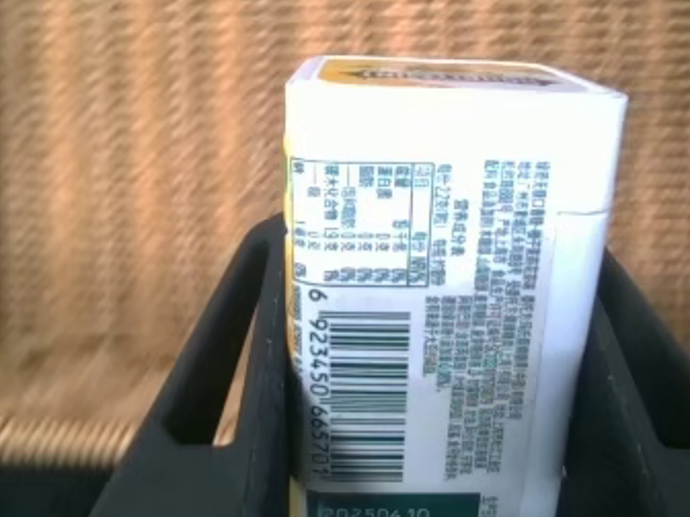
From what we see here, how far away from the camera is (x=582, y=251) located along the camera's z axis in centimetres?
9.9

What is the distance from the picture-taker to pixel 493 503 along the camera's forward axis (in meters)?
0.113

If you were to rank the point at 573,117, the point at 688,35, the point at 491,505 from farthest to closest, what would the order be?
the point at 688,35 → the point at 491,505 → the point at 573,117

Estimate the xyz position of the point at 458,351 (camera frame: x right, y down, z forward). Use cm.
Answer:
(1.8, 1.5, 10.4)

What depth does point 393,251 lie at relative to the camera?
98 millimetres

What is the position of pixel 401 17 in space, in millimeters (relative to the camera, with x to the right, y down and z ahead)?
(19, -81, 226)

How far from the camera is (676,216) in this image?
0.226 meters

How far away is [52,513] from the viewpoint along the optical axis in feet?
0.787

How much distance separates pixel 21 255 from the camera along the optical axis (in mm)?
237

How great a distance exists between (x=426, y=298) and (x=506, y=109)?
3.0 cm

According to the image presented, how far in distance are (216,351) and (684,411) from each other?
2.82 inches

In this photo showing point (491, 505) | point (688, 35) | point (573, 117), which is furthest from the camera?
point (688, 35)

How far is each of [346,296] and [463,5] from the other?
0.521 ft

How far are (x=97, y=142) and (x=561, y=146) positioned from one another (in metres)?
0.183

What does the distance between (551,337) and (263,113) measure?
153 millimetres

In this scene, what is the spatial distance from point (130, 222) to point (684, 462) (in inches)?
7.68

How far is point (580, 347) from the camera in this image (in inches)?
4.16

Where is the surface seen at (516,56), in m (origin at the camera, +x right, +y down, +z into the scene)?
(0.059, -0.069, 0.225)

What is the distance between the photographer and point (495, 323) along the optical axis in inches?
4.02

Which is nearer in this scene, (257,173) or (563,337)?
(563,337)

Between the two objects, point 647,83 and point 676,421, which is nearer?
point 676,421

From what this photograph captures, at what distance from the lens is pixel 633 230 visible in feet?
0.745

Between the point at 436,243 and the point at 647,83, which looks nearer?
the point at 436,243
